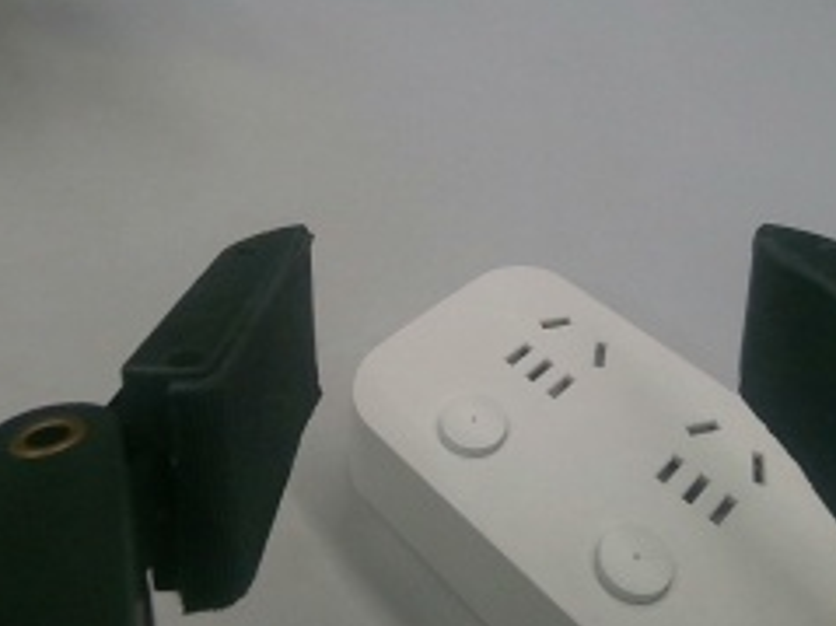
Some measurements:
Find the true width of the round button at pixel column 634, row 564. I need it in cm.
The true width of the round button at pixel column 634, row 564 is 1.5 cm.
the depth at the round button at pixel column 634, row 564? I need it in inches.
The round button at pixel column 634, row 564 appears at a camera distance of 5.6 in.
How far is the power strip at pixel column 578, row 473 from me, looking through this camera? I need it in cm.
The range from the camera to the power strip at pixel column 578, row 473 is 15.7 cm.
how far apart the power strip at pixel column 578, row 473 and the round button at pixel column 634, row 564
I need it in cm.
The distance separating the power strip at pixel column 578, row 473 and the round button at pixel column 634, row 564 is roughly 2.1 cm.
